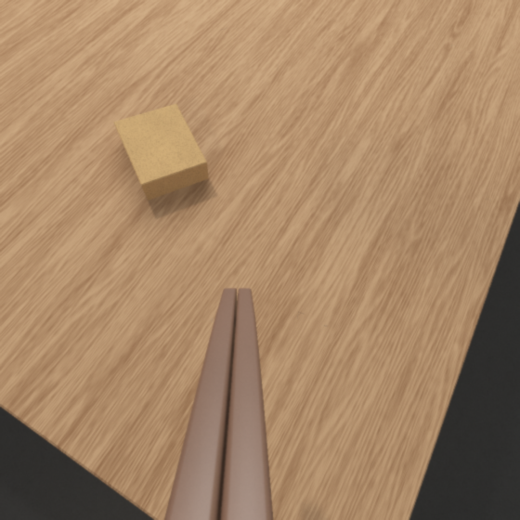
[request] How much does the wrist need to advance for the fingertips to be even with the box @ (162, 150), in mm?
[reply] 183 millimeters
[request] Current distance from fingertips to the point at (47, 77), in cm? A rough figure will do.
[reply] 34 centimeters
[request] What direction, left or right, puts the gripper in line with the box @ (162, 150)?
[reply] left
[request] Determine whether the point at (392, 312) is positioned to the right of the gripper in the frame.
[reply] yep
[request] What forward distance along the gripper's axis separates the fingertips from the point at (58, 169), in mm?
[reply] 185 millimeters
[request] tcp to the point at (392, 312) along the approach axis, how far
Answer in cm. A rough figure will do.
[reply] 9 centimeters
